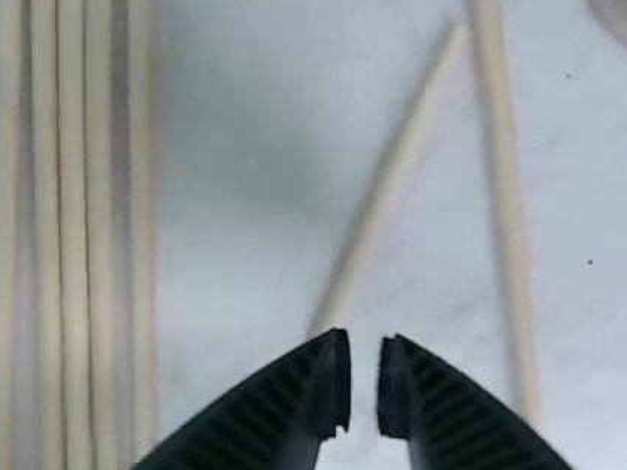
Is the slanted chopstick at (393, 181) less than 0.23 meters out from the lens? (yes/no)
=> yes
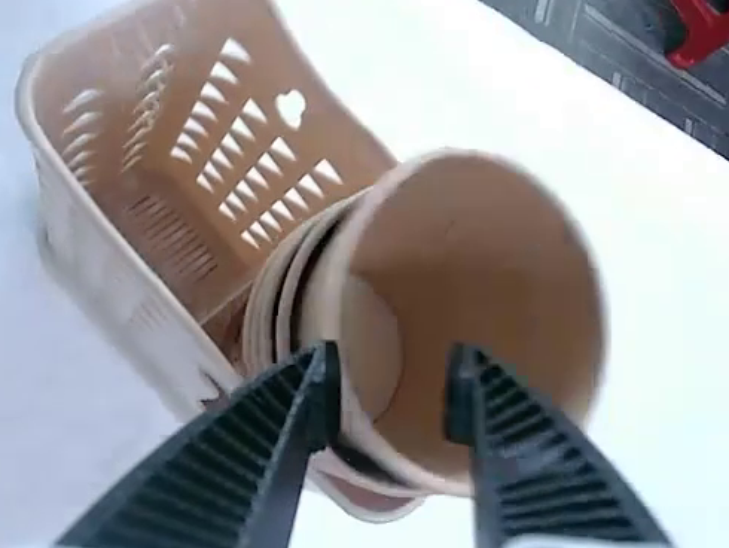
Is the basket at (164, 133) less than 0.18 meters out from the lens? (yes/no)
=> no
